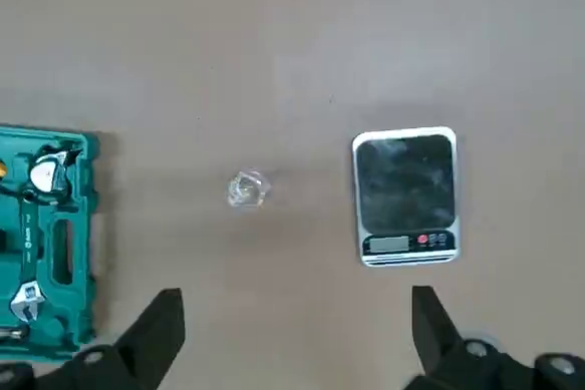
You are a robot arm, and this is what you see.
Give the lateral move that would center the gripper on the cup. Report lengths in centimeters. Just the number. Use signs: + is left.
10.7

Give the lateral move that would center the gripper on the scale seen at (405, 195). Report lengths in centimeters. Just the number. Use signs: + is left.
-12.8

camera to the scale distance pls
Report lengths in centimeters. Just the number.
56.4

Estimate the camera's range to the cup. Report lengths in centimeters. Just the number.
59.1

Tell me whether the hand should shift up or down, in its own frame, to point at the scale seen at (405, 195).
down

